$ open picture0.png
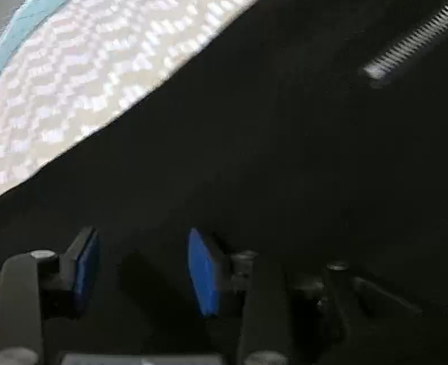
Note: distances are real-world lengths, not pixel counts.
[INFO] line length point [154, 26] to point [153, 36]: 1cm
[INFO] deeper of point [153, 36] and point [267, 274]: point [153, 36]
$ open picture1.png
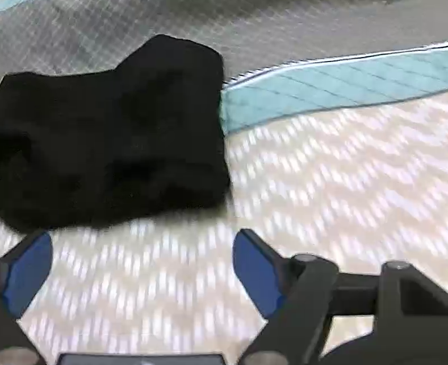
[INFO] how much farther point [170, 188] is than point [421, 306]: 26cm
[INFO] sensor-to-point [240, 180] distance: 35cm
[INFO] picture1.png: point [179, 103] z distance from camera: 38cm
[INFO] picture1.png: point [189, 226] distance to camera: 33cm
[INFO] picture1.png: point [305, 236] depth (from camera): 29cm
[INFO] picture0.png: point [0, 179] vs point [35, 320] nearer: point [35, 320]
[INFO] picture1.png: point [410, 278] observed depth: 9cm
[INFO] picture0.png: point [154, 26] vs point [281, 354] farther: point [154, 26]
